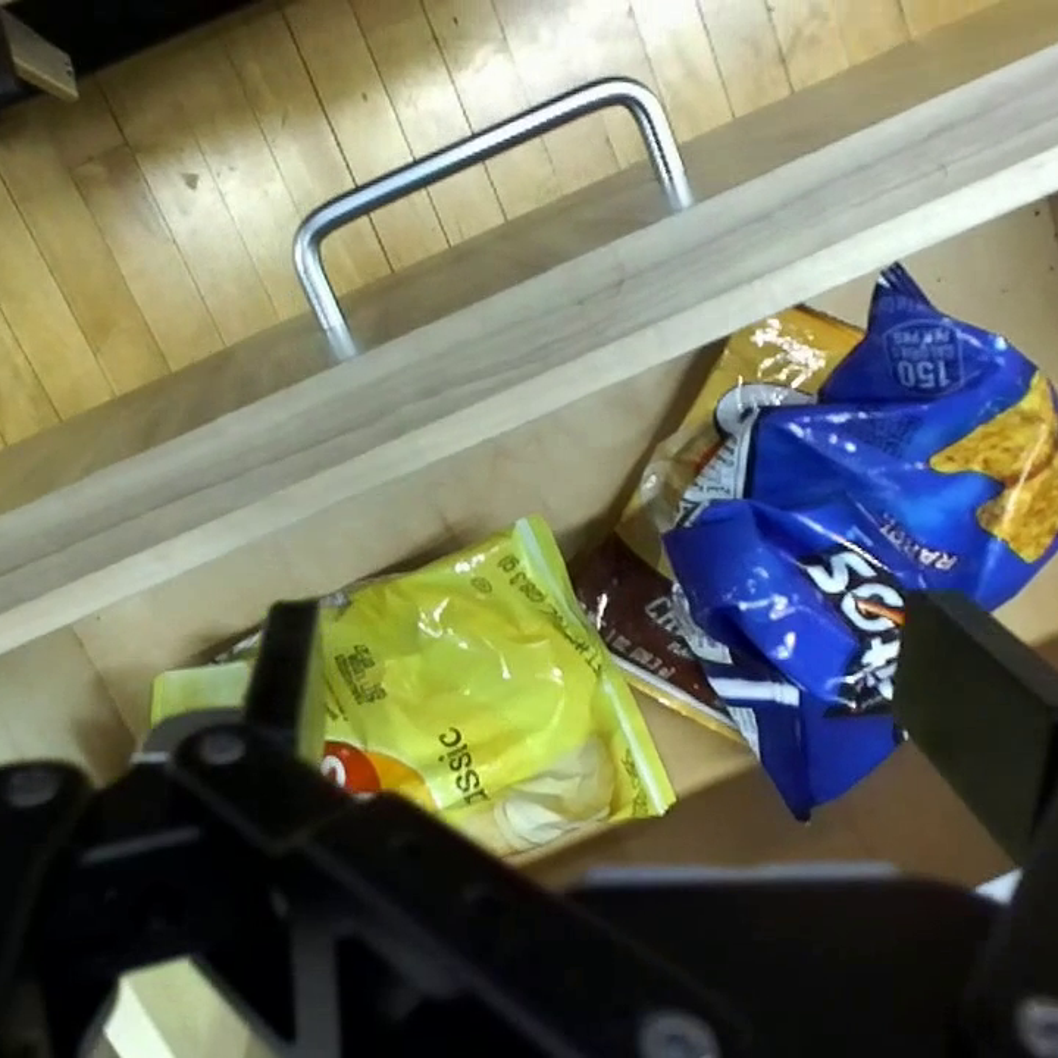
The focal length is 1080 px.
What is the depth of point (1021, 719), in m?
0.129
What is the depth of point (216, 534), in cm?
23.2
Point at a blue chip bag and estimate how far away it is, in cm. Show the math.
Pixel: (886, 487)
Edge pixels: (713, 687), (1001, 339)
Span in pixels = √((1001 - 713)² + (687 - 339)²) = 452 px
Physical span ≈ 11.9 cm
Distance from the camera = focal length × physical span / span in pixels = 1080 × 11.9 / 452 = 28.4 cm
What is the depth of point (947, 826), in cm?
36.4
